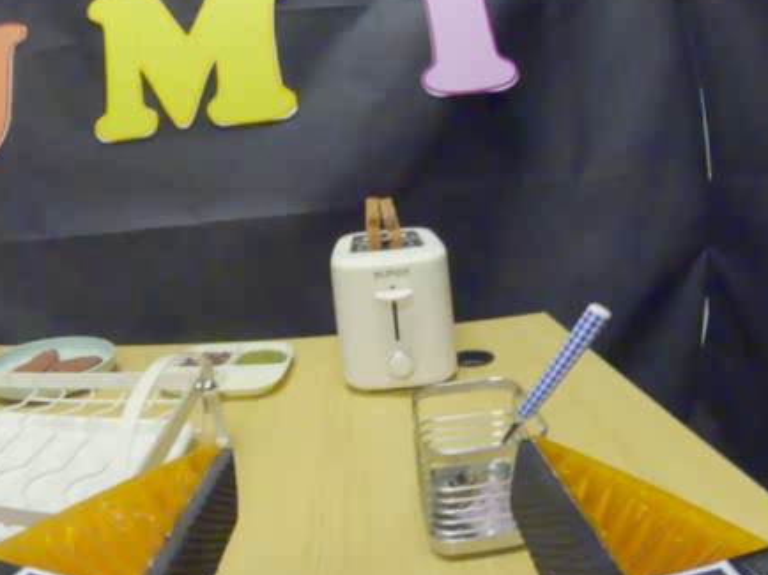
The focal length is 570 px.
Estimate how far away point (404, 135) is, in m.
0.921
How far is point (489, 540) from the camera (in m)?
0.279
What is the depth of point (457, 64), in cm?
91.5
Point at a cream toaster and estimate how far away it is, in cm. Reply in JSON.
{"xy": [393, 280], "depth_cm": 57.0}
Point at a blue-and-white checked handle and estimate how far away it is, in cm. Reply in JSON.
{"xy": [597, 315], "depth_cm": 29.9}
